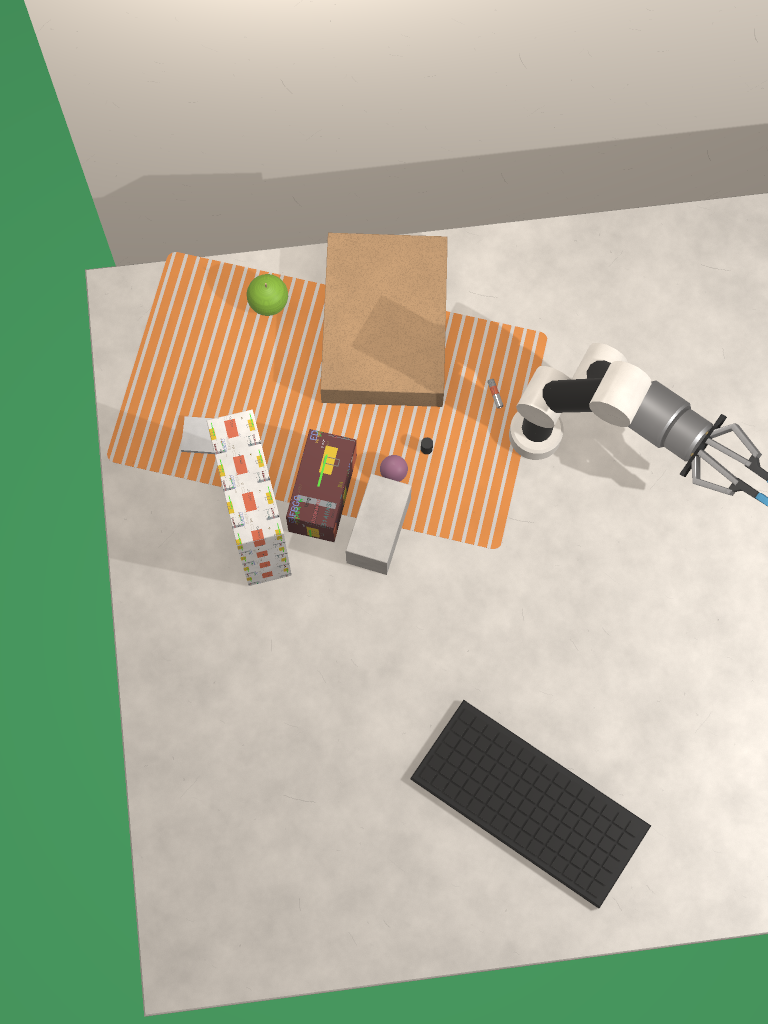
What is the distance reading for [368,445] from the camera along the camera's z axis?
91.60 inches

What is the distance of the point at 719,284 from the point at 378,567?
2.221ft

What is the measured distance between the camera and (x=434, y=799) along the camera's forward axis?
7.138ft

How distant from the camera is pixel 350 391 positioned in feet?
7.541

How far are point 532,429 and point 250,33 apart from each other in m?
0.701

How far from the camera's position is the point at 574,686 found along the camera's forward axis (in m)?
2.223

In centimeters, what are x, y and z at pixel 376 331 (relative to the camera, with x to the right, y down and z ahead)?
(-1.1, -26.0, 232.2)

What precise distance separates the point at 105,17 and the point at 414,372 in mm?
653

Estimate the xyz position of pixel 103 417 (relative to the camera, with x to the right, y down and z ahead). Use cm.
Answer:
(-40.6, -13.7, 233.8)

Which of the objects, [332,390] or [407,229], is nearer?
[332,390]

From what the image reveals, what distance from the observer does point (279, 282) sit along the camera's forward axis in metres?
2.349

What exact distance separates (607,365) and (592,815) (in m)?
0.599

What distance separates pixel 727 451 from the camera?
2107 millimetres

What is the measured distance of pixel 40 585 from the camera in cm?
312.3

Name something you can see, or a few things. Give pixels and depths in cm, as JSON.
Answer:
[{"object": "tile", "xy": [196, 436], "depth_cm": 232.1}]

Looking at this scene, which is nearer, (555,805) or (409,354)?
(555,805)

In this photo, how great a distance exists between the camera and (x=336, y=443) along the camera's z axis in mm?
2251

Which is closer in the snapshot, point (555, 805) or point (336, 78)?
point (555, 805)
